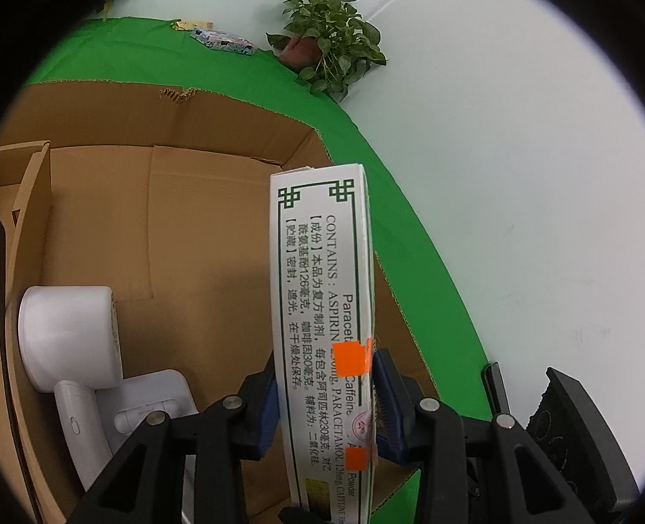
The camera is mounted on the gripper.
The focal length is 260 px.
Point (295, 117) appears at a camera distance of 0.51 metres.
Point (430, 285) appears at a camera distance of 0.51 metres.
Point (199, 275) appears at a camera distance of 0.21 metres.
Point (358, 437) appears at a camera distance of 0.08 metres.
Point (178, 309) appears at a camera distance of 0.18 metres.
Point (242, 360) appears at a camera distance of 0.20 metres.
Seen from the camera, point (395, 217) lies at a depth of 0.56 metres.
